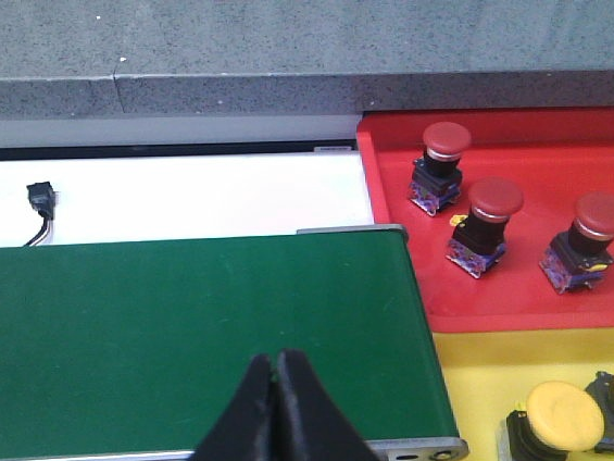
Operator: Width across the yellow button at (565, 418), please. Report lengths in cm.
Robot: Around 3.7 cm.
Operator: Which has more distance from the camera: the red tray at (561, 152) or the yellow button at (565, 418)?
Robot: The red tray.
